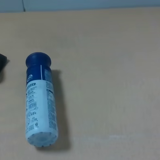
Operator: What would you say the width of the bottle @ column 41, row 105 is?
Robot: 0.048 metres
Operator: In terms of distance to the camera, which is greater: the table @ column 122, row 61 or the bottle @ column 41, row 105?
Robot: The table
